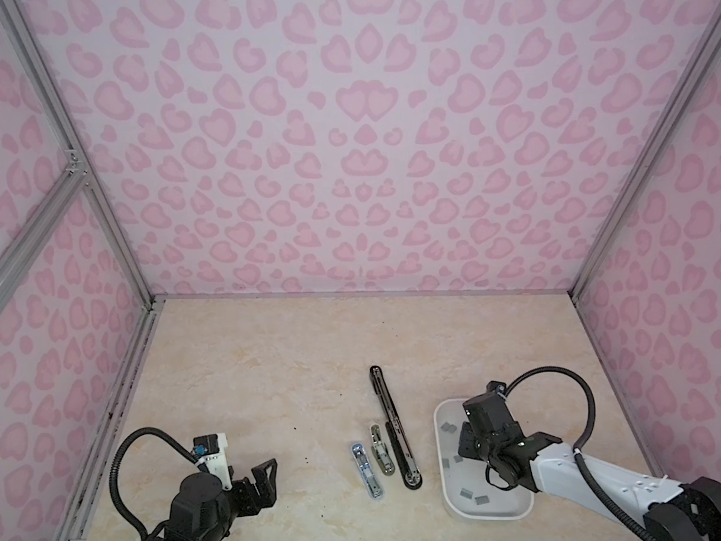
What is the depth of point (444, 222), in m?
1.097
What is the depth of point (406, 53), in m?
0.831
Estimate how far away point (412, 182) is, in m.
1.019
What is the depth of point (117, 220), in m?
1.077
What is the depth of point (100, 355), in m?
1.063
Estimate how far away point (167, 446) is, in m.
0.670
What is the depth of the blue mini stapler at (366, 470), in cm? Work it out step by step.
True size ≈ 11.7 cm
Endpoints: (354, 442), (378, 499)
Size in the image = √((378 - 354)² + (499 - 442)²) = 62 px
Focal length ≈ 450 px
Depth = focal length · true size / size in the image = 450 · 11.7 / 62 = 84.9 cm
